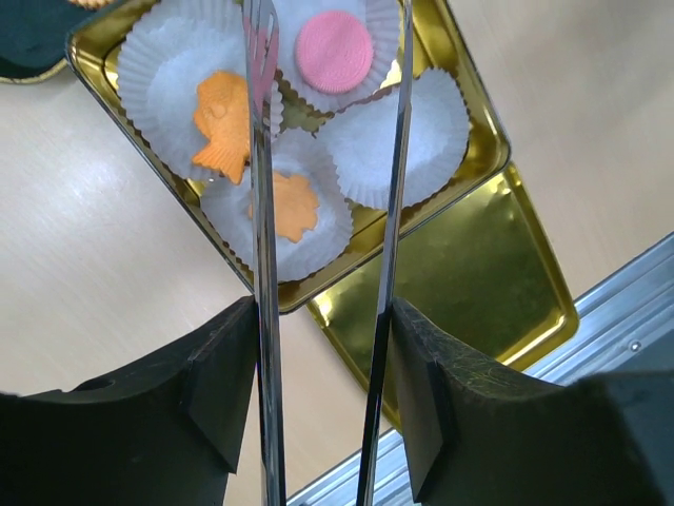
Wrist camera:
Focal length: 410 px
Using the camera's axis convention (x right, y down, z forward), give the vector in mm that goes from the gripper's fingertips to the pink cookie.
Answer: 2, -139, 85
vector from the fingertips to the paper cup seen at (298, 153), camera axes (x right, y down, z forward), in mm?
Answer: -19, -79, 95
